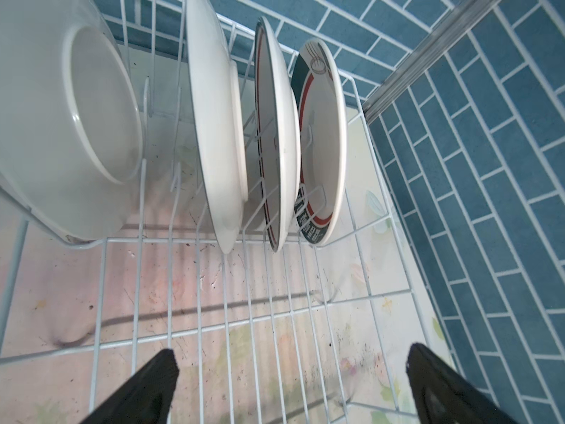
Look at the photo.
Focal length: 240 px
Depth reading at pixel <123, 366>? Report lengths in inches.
Pixel <123, 366> is at a depth of 8.2 in.
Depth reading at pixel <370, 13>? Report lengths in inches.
Pixel <370, 13> is at a depth of 15.8 in.
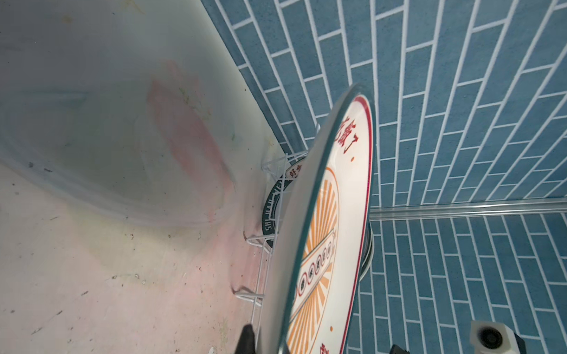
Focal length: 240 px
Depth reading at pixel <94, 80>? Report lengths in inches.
Pixel <94, 80> is at a depth of 7.3 in.
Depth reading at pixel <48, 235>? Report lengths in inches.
Pixel <48, 235> is at a depth of 5.5 in.
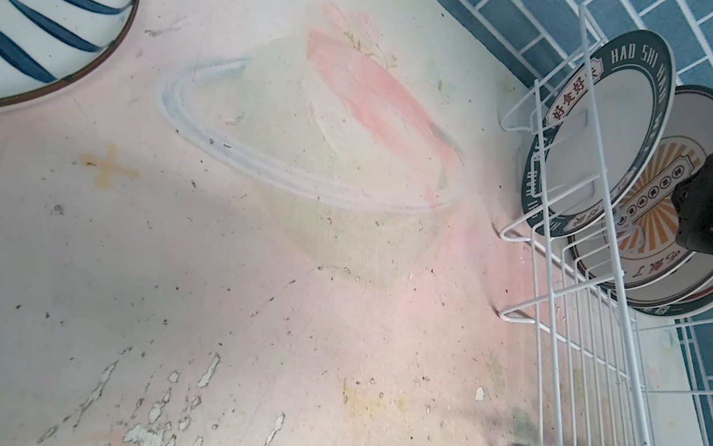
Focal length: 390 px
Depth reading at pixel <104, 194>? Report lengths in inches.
Pixel <104, 194> is at a depth of 7.9 in.
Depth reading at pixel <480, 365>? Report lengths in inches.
Pixel <480, 365> is at a depth of 12.4 in.
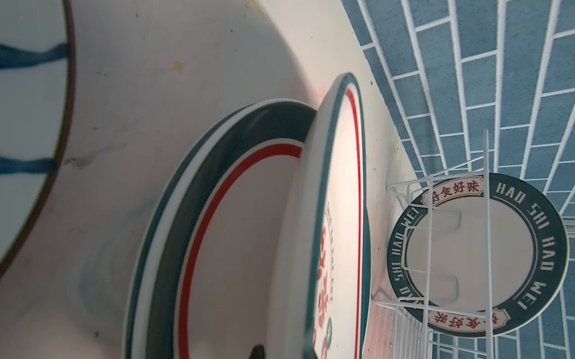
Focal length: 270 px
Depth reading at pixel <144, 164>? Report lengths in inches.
Pixel <144, 164> is at a depth of 4.5 in.
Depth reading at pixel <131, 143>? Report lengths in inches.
Pixel <131, 143> is at a depth of 4.3 in.
